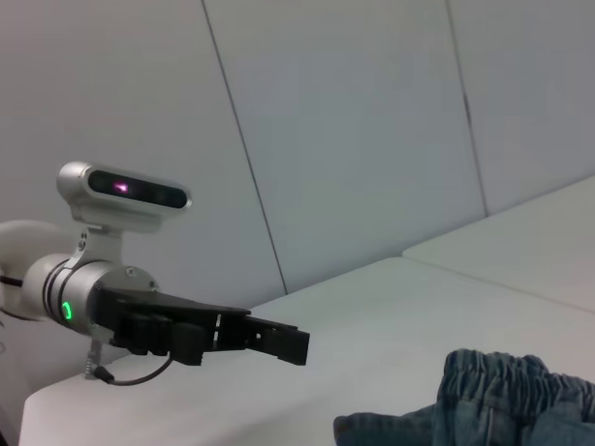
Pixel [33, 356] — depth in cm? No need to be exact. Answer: 82
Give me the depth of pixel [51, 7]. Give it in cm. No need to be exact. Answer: 75
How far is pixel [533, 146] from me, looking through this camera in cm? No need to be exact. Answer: 102
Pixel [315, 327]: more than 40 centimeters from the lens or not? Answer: Yes.
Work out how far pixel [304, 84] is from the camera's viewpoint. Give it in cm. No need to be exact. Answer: 87
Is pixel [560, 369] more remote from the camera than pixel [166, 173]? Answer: No.
